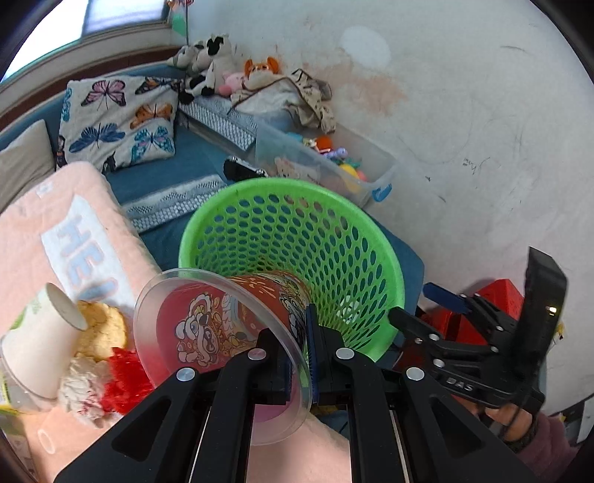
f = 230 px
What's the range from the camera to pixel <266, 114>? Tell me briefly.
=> The camera sees pixel <266, 114> at a depth of 66.4 cm.
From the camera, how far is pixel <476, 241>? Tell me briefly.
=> The distance between the lens and pixel <476, 241> is 64.7 cm.
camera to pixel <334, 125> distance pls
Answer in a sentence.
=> As far as I can tell, pixel <334, 125> is 71.8 cm from the camera.
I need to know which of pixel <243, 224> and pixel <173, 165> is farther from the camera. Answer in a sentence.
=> Between pixel <243, 224> and pixel <173, 165>, the greater distance from the camera belongs to pixel <173, 165>.
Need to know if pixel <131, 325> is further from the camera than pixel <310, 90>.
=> no
